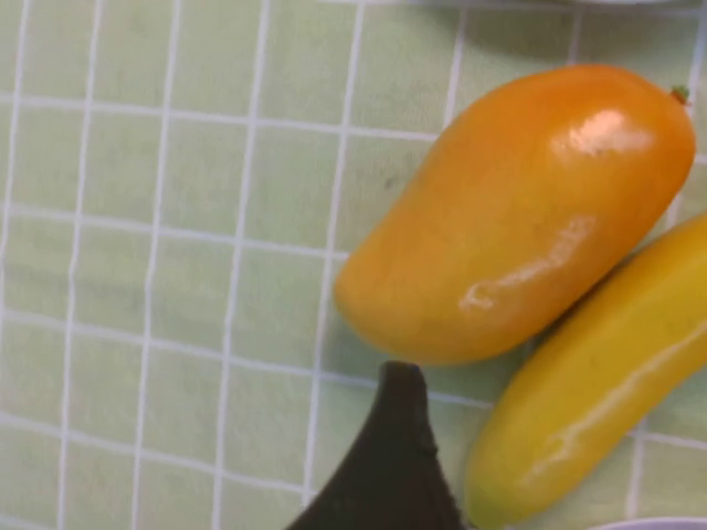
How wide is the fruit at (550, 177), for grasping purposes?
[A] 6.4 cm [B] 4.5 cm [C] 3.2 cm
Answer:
A
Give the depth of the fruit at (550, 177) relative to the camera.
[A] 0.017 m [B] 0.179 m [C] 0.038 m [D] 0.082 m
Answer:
B
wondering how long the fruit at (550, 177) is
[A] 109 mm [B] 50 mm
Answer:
A
